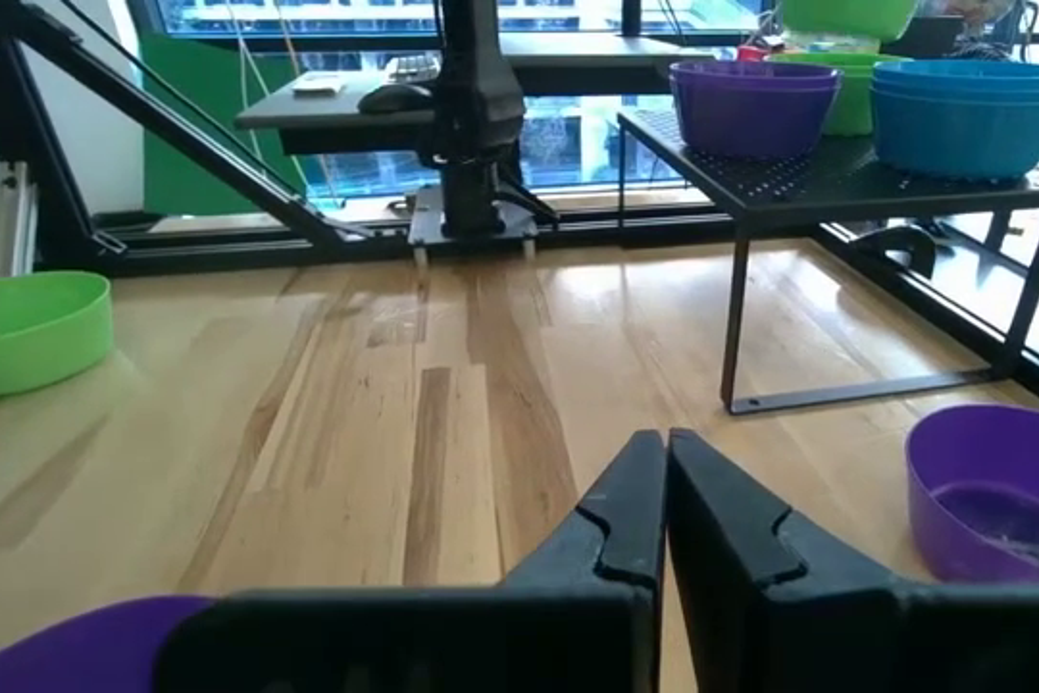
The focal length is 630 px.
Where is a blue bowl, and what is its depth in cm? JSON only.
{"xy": [968, 141], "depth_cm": 36.3}
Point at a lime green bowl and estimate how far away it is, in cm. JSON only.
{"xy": [49, 333], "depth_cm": 40.8}
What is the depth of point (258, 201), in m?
0.584
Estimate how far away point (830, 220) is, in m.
0.342
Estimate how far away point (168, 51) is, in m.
2.902
